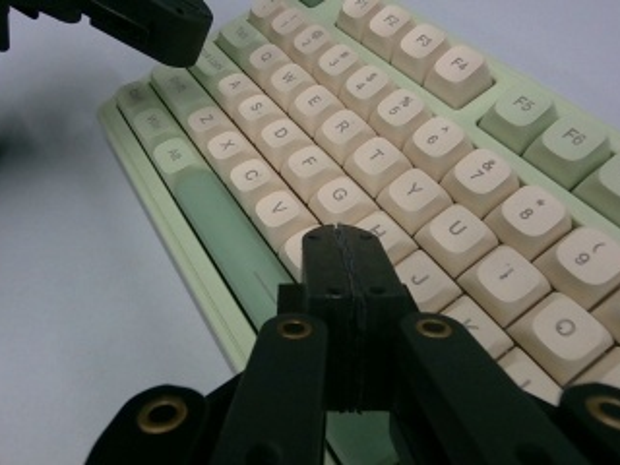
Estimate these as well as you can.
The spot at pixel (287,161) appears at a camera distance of 15.0 cm.
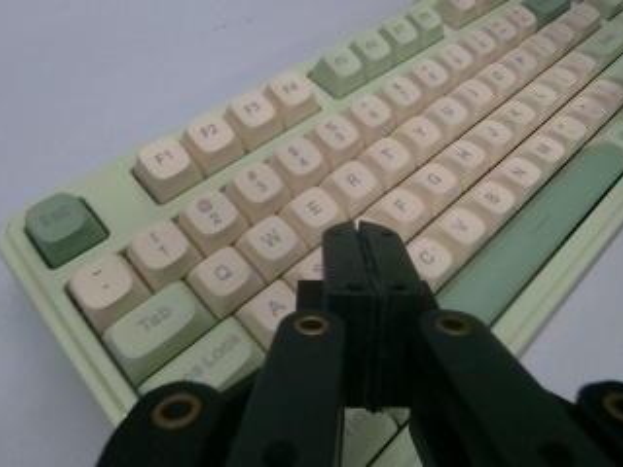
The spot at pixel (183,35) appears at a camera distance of 24.6 cm.
